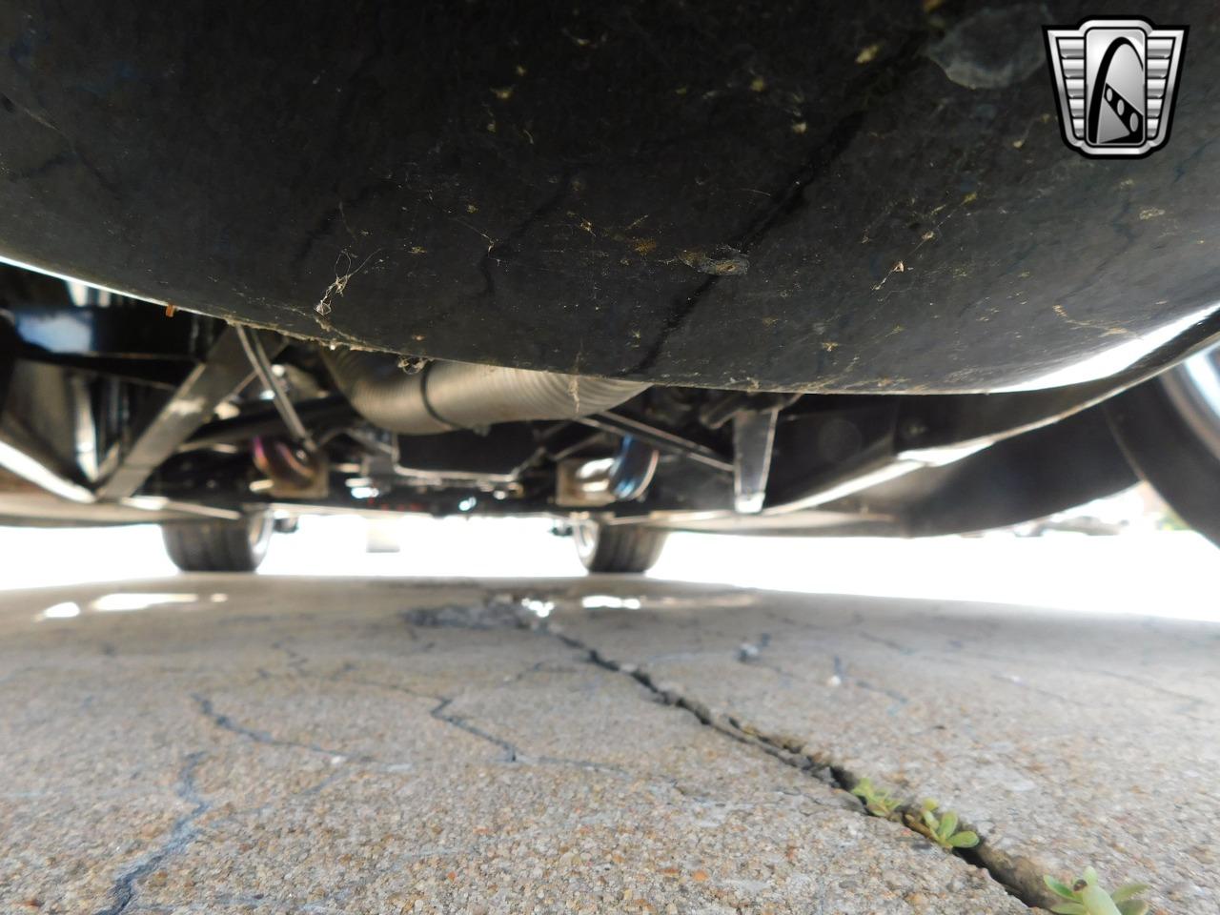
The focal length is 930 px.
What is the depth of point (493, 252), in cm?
75.3
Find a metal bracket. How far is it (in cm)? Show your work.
Location: (182, 414)
Endpoints: (108, 498), (242, 345)
Apparent span = √((242 − 108)² + (498 − 345)²) = 203 px
Real span ≈ 32.4 cm
Depth = focal length × real span ÷ apparent span = 930 × 32.4 ÷ 203 = 148.4 cm
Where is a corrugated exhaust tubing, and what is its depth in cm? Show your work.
Location: (466, 393)
Endpoints: (339, 388), (644, 388)
Apparent span = 644 − 339 = 305 px
Real span ≈ 41.5 cm
Depth = focal length × real span ÷ apparent span = 930 × 41.5 ÷ 305 = 126.5 cm
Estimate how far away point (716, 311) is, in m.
0.809
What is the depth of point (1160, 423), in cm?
148.7
